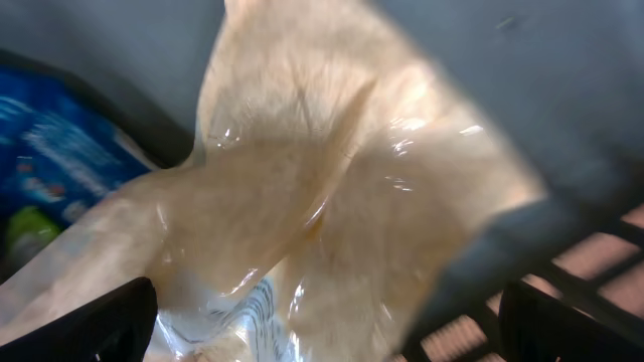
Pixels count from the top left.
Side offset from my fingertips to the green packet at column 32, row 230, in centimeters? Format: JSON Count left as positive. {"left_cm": 10.4}
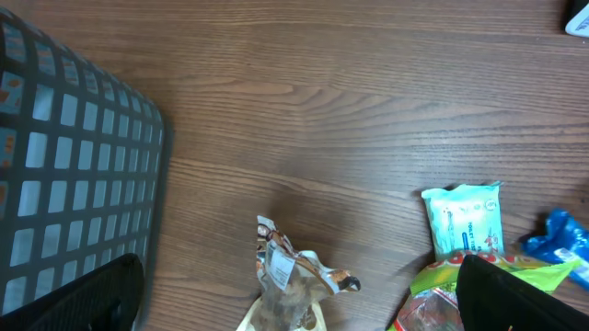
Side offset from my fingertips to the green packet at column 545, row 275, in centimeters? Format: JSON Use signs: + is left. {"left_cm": -22.4}
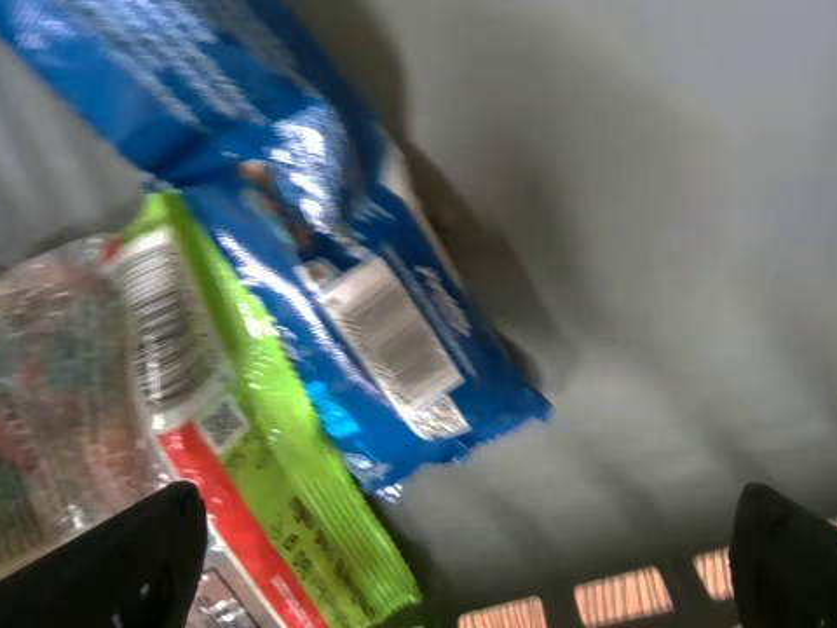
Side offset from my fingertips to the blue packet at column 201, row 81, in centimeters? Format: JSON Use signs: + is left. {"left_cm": 5.5}
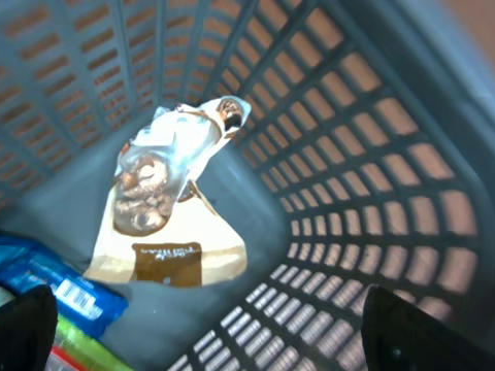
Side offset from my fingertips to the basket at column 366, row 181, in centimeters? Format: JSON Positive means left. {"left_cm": -12.4}
